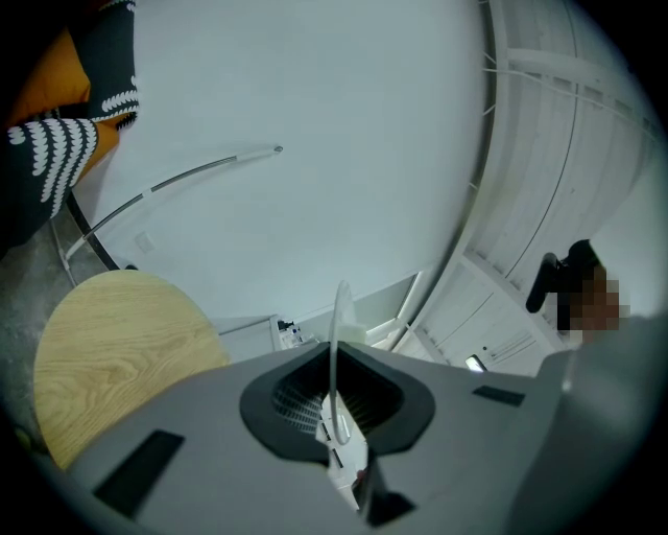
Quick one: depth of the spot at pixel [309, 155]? About 57.0 centimetres from the camera.
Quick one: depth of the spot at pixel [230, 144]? About 42.7 centimetres from the camera.
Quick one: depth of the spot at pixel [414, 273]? About 158.2 centimetres from the camera.
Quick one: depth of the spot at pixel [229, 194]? About 53.7 centimetres from the camera.
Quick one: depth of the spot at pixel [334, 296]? About 124.3 centimetres from the camera.
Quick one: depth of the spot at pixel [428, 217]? About 111.1 centimetres from the camera.
